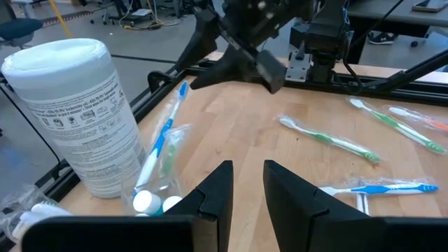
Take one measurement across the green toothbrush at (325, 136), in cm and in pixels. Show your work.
Actual size ≈ 18.8 cm
Edge pixels: (280, 118), (379, 159)
Apparent size = √((379 - 280)² + (159 - 118)²) = 107 px
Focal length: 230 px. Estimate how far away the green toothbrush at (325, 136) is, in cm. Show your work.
Depth = focal length × actual size / apparent size = 230 × 18.8 / 107 = 40.4 cm
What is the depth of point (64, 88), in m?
0.233
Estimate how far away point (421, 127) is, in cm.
43.3
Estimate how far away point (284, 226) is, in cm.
7.8
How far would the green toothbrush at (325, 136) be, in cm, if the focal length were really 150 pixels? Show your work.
Depth = focal length × actual size / apparent size = 150 × 18.8 / 107 = 26.4 cm
